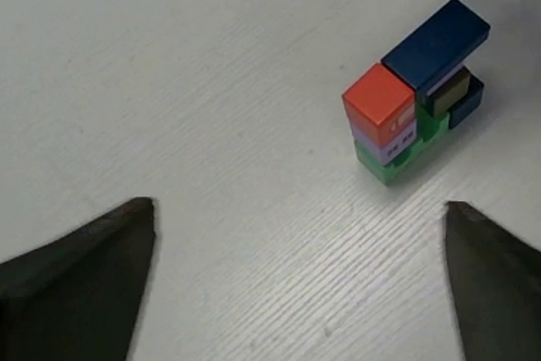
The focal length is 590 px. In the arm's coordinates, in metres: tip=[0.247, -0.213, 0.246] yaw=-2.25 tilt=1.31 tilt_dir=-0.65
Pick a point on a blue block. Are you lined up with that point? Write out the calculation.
Blue block: at (450, 36)
Where the gripper would land if lowered vertically: (353, 330)
Error right in the picture ≈ 0.064 m
Error up in the picture ≈ 0.147 m
Picture right, in the arm's axes = (cos(yaw), sin(yaw)) = (cos(-2.25), sin(-2.25)) = (-0.628, -0.778)
Picture up, in the arm's axes = (-sin(yaw), cos(yaw)) = (0.778, -0.628)
Move = error right · picture right + error up · picture up = 0.064 · (-0.628, -0.778) + 0.147 · (0.778, -0.628) = (0.074, -0.142) m
Goal = tip + move = (0.247, -0.213) + (0.074, -0.142) = (0.321, -0.355) m
Length of the move = √(0.074² + (-0.142)²) = 0.160 m
Lined up (within 0.02 m)? 0.160 ≥ 0.02, so no
